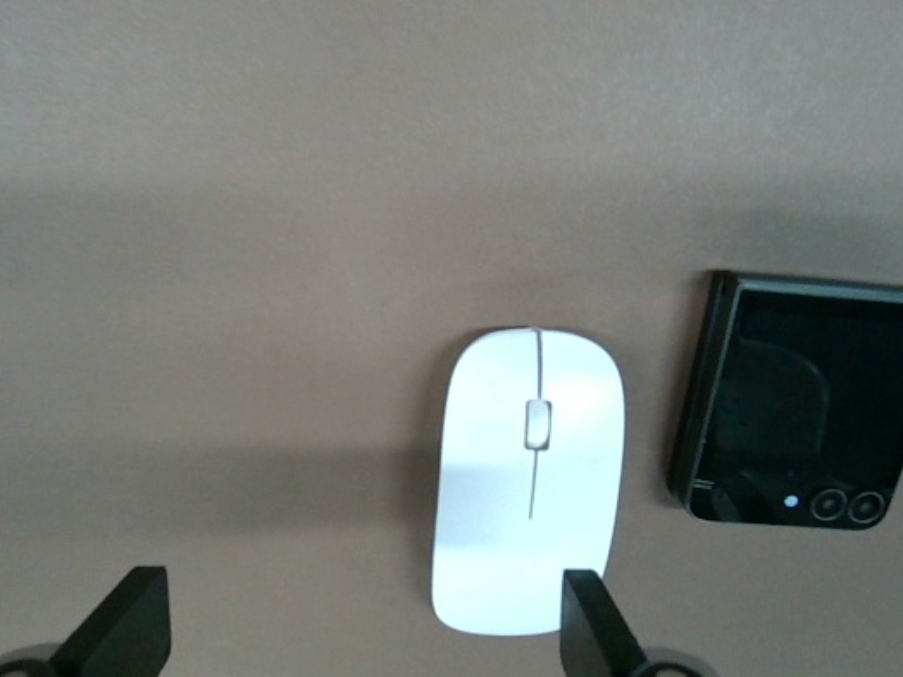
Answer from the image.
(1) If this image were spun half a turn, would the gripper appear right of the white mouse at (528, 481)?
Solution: yes
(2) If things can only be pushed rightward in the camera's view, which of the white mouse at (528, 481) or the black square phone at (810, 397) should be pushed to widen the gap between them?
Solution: the black square phone
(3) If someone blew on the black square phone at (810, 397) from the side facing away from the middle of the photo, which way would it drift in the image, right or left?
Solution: left
